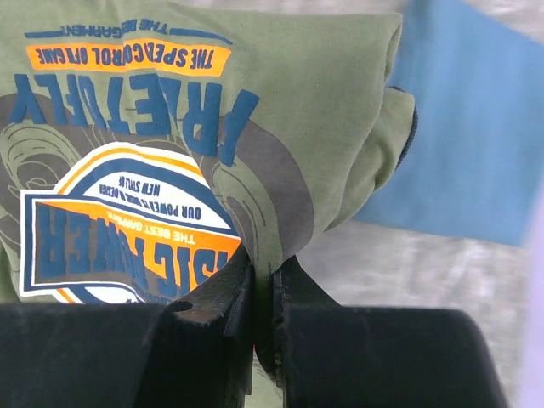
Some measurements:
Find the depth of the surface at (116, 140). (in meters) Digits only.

0.188

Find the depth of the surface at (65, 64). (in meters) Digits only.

0.190

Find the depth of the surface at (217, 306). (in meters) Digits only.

0.073

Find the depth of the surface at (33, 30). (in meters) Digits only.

0.193

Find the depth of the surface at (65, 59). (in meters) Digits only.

0.190

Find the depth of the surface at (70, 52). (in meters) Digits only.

0.189

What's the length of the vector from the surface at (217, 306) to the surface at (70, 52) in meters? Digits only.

0.191

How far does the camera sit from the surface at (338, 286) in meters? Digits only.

0.300

